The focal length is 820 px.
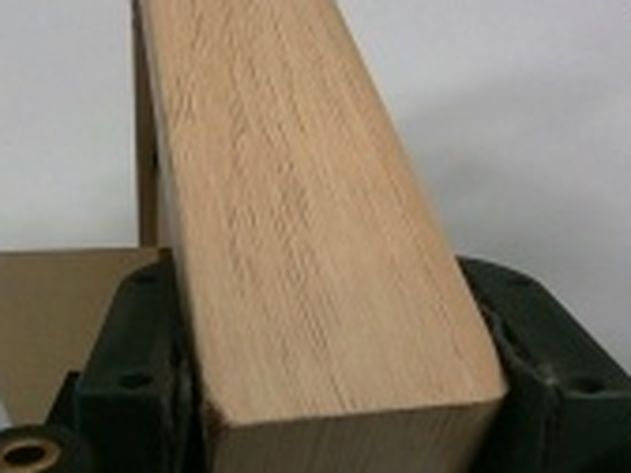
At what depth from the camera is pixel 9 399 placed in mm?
189

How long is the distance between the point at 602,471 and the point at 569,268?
0.240 meters

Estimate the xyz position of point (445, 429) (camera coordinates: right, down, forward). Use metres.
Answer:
(0.010, 0.016, 0.066)

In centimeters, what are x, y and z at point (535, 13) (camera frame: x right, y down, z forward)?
(11.4, -11.7, 44.9)

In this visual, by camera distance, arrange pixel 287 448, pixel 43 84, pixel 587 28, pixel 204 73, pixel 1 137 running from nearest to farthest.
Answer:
pixel 287 448
pixel 204 73
pixel 1 137
pixel 43 84
pixel 587 28

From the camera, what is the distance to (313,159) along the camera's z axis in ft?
0.271

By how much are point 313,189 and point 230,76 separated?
2.0 cm

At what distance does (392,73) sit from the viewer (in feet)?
1.189

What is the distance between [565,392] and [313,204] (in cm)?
2.8

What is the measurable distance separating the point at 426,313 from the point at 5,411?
0.151m

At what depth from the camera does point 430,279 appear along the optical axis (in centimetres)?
7.2

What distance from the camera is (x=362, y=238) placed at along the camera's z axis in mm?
75

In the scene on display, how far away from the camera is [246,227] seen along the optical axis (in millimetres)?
74

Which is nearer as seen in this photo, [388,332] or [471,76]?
[388,332]

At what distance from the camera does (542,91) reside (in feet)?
1.266

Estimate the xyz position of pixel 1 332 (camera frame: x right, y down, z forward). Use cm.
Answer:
(-7.8, 2.4, 19.5)

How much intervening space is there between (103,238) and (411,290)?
0.187 m

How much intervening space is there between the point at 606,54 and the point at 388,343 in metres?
0.404

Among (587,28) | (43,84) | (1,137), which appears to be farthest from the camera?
(587,28)

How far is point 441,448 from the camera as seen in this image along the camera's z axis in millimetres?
68

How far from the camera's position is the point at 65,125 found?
0.278m

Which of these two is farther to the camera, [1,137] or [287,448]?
[1,137]
